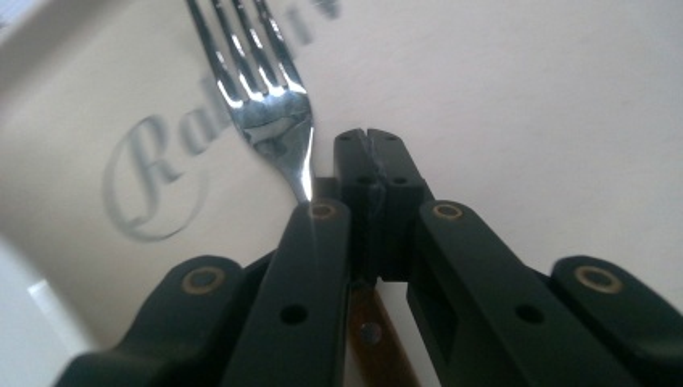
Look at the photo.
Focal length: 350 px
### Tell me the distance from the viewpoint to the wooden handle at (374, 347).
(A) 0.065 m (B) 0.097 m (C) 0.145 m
B

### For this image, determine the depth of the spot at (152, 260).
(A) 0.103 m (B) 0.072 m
A

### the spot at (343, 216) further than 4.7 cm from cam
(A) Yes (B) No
A

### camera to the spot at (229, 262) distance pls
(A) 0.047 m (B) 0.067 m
B

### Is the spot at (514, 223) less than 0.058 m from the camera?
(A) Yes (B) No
B

